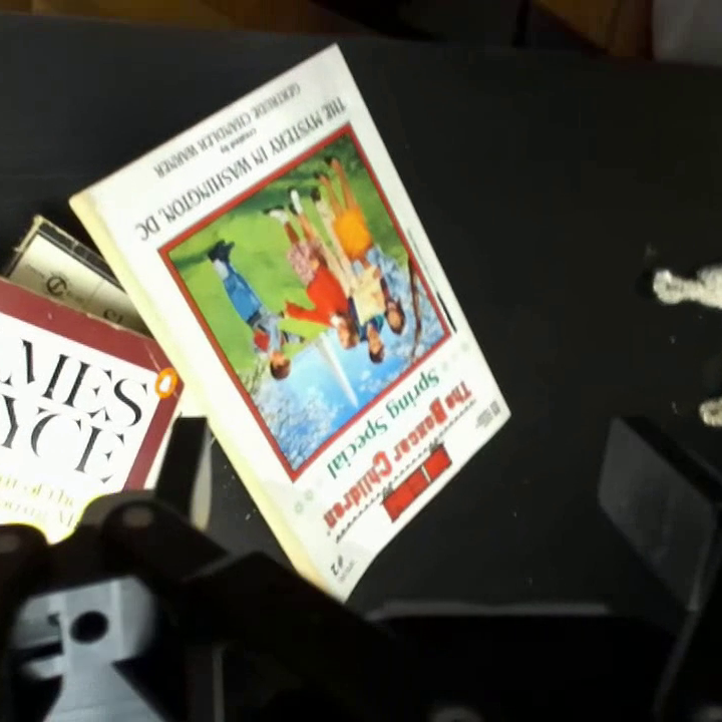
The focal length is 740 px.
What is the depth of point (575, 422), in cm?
38.9
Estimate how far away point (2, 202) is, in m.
0.279
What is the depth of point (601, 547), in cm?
41.0
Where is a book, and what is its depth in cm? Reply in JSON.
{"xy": [257, 232], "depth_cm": 28.3}
